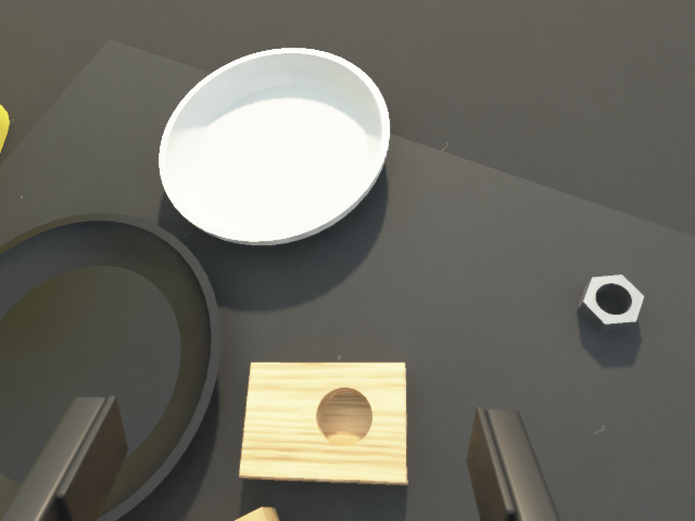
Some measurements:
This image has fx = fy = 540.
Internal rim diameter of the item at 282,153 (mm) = 105
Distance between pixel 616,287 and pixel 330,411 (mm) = 122
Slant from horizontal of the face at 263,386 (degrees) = 0
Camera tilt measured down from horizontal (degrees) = 64
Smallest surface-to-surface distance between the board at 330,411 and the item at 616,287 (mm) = 73
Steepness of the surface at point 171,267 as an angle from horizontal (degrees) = 32
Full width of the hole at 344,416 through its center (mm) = 21
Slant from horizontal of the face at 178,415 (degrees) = 30
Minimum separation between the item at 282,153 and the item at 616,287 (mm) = 97
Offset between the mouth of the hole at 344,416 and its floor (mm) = 11
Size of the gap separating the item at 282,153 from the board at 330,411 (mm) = 52
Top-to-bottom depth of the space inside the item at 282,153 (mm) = 14
